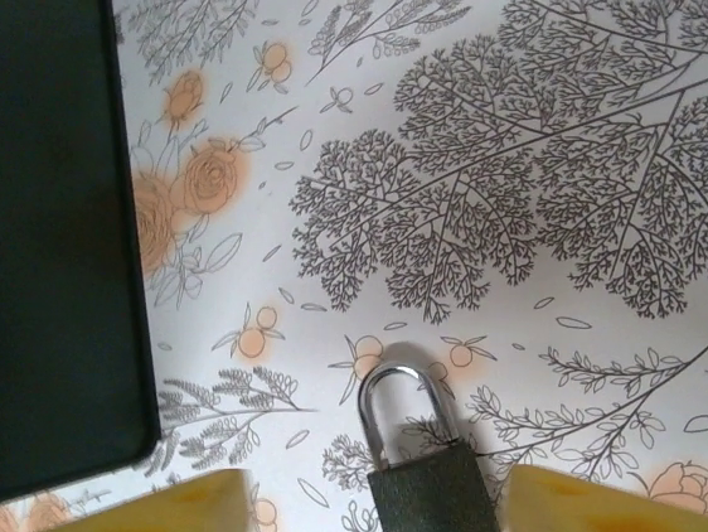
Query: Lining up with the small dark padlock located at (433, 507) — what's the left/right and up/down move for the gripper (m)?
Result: right by 0.017 m, then down by 0.041 m
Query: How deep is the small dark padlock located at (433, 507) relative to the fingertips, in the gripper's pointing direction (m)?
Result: around 0.033 m
